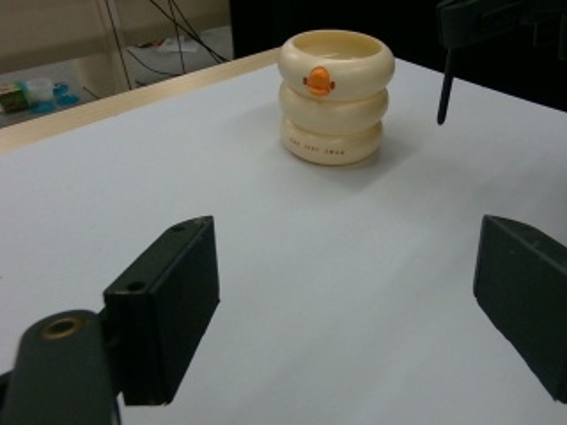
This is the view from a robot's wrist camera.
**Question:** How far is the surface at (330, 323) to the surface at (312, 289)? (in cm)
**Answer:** I'd say 2.8 cm.

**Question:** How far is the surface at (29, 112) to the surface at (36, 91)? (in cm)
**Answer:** I'd say 11.0 cm.

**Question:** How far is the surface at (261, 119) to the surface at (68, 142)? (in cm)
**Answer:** I'd say 19.3 cm.

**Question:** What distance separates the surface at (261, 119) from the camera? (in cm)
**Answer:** It's roughly 43.2 cm from the lens.

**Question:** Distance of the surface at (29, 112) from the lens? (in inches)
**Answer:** 71.5 in from the camera.

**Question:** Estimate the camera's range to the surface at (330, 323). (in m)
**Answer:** Close to 0.236 m.

